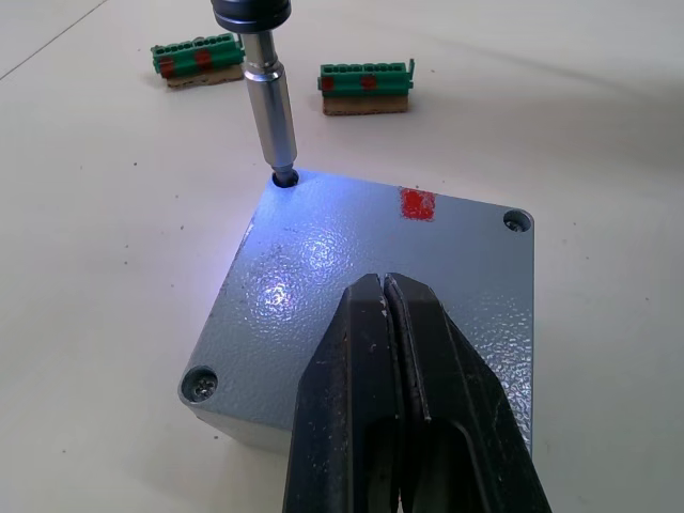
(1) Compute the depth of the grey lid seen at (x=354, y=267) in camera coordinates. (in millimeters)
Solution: Estimated at 110 mm.
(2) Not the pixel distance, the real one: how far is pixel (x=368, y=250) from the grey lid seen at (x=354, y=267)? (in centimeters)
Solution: Looks like 0.6 cm.
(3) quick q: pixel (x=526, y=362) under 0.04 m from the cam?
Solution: No
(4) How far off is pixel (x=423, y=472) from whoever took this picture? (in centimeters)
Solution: Somewhere near 6.1 cm.
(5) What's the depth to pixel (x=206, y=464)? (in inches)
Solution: Estimated at 5.2 in.
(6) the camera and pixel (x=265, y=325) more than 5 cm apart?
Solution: Yes
